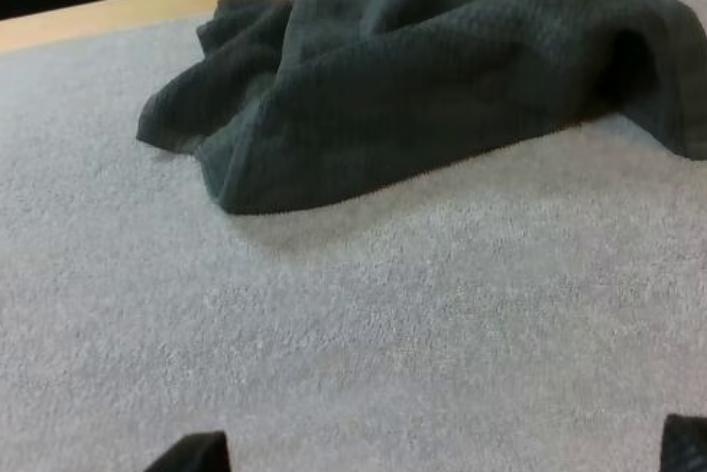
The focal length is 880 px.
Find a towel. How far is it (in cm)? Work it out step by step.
Position in the image: (430, 73)
Opposite edges: (142, 110), (705, 40)
Size in the image = sqrt((705 - 142)^2 + (110 - 40)^2) = 567 px
True size: about 34.4 cm
Distance = focal length * true size / size in the image = 880 * 34.4 / 567 = 53.4 cm
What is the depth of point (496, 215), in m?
0.478
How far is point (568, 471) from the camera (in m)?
0.365
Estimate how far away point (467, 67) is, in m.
0.492
